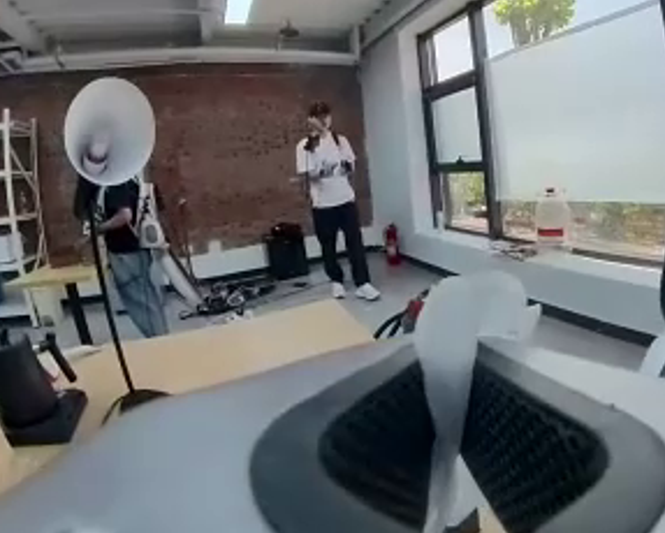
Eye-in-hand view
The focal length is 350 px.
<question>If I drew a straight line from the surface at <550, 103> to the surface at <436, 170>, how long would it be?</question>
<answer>Approx. 1.65m</answer>
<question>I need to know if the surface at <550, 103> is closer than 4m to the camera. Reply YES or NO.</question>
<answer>YES</answer>
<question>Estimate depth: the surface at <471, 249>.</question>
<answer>Approx. 2.86m</answer>
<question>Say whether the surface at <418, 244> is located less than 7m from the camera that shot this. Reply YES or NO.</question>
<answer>YES</answer>
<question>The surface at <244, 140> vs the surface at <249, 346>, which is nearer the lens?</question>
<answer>The surface at <249, 346></answer>
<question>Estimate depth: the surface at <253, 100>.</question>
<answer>Approx. 3.94m</answer>
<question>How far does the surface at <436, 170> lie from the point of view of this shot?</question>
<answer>Approx. 3.56m</answer>
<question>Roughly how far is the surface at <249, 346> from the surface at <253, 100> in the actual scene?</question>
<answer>Approx. 3.71m</answer>
